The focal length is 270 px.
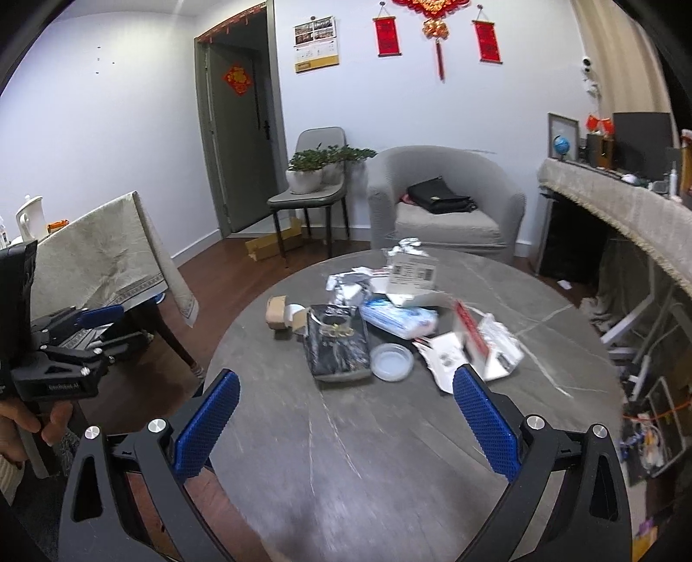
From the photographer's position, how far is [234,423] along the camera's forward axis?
7.92 inches

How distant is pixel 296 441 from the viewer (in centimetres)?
18.7

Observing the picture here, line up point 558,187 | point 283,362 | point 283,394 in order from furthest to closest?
1. point 558,187
2. point 283,362
3. point 283,394

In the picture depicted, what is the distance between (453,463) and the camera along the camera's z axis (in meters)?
0.155

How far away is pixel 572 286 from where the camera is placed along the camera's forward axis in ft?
3.830

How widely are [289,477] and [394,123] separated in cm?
173.4

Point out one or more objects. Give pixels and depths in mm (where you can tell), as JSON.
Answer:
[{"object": "round grey table", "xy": [389, 441], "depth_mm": 181}, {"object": "grey armchair", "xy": [448, 228], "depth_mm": 1039}, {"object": "brown paper cup", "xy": [279, 311], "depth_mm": 287}, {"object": "blue-white wipes pack", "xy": [400, 320], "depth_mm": 261}, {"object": "red-and-white carton", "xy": [480, 346], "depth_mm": 212}, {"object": "long draped counter", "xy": [627, 208]}]

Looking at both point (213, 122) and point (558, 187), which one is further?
point (213, 122)

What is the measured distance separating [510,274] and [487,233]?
759 mm

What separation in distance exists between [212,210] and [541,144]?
2657 millimetres

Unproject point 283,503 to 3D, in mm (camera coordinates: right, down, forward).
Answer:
(-43, 151, 140)

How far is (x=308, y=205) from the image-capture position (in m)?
1.364

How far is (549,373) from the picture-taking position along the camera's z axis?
203 millimetres

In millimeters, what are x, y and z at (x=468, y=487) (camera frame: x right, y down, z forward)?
(88, 140, 135)

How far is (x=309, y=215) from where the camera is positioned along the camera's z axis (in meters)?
1.921

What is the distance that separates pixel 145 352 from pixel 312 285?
1.183 meters

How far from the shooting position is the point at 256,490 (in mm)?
148

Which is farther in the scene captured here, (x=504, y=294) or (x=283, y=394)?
(x=504, y=294)
